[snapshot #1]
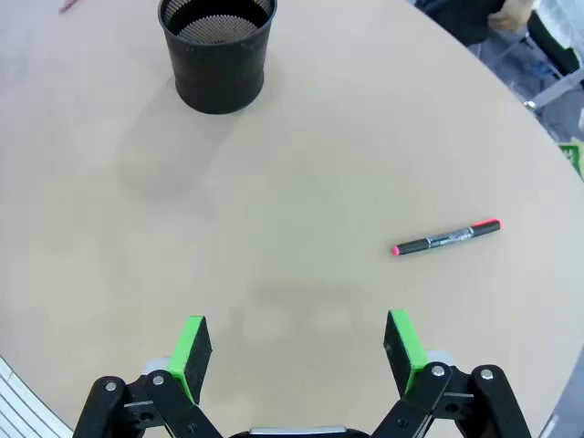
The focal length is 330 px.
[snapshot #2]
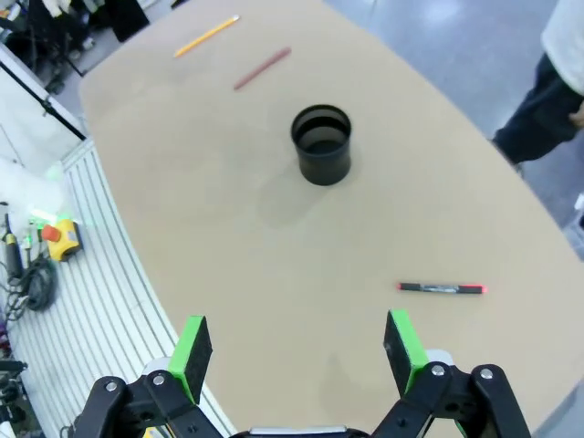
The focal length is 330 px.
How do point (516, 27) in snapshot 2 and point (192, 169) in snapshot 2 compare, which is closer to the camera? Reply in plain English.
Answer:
For point (516, 27) in snapshot 2 versus point (192, 169) in snapshot 2, closer to the camera is point (192, 169) in snapshot 2.
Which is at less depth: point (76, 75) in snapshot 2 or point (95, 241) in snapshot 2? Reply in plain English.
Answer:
Comparing how far point (76, 75) in snapshot 2 and point (95, 241) in snapshot 2 are from the camera, the nearer is point (95, 241) in snapshot 2.
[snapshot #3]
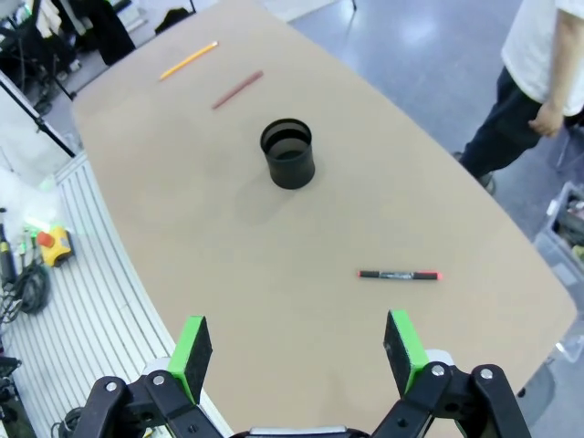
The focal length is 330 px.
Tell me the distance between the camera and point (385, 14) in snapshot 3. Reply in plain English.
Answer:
The camera sees point (385, 14) in snapshot 3 at a depth of 2057mm.
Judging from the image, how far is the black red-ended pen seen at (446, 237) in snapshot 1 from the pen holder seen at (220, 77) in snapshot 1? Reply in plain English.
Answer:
Measured point to point, the black red-ended pen seen at (446, 237) in snapshot 1 and the pen holder seen at (220, 77) in snapshot 1 are 237mm apart.
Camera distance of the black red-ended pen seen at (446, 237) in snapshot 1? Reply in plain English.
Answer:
Along the camera's viewing axis, the black red-ended pen seen at (446, 237) in snapshot 1 is 282mm out.
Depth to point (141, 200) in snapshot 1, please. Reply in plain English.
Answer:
Judging by eye, point (141, 200) in snapshot 1 is 254mm from the camera.
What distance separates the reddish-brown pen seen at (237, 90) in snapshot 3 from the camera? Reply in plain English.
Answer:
The camera is separated from the reddish-brown pen seen at (237, 90) in snapshot 3 by 682mm.
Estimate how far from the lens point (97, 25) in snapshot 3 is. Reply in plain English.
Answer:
Measured from the camera, point (97, 25) in snapshot 3 is 1371mm away.
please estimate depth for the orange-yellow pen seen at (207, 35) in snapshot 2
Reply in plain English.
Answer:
The camera depth at the orange-yellow pen seen at (207, 35) in snapshot 2 is 655mm.
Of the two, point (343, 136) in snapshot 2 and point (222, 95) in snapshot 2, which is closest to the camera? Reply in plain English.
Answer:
Weighing point (343, 136) in snapshot 2 against point (222, 95) in snapshot 2 for camera distance, the nearer is point (343, 136) in snapshot 2.
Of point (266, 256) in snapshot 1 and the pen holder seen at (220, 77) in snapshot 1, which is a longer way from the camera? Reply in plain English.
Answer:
As for point (266, 256) in snapshot 1 and the pen holder seen at (220, 77) in snapshot 1, the farther away is point (266, 256) in snapshot 1.
